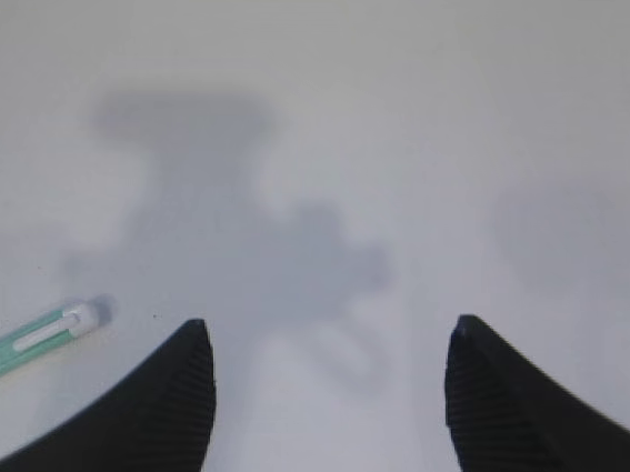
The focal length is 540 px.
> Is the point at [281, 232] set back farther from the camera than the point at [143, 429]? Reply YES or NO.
YES
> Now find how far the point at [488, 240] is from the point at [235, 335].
The distance is about 14.5 cm.
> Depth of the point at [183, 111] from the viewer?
Somewhere near 30.4 cm.
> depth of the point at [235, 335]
Depth: 28.2 cm.
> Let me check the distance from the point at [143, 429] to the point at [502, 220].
They're about 25.7 cm apart.
